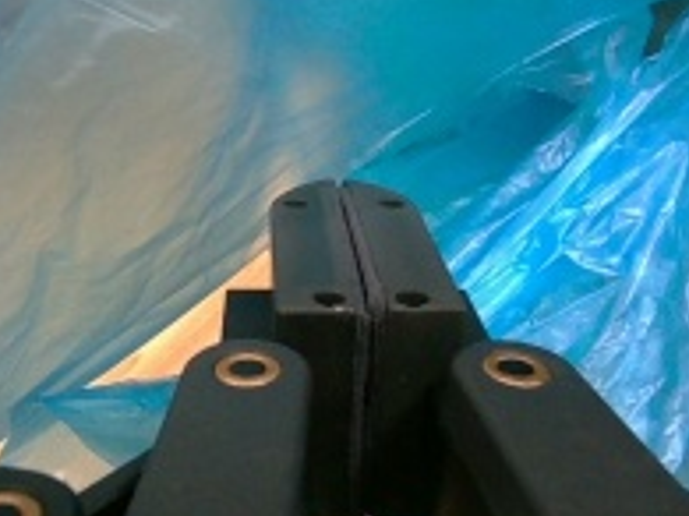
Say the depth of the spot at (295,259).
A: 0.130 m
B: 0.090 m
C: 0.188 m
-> B: 0.090 m
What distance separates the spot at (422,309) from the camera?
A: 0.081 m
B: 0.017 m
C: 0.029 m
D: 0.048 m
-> A: 0.081 m
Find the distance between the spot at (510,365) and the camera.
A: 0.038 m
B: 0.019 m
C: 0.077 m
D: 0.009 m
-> C: 0.077 m
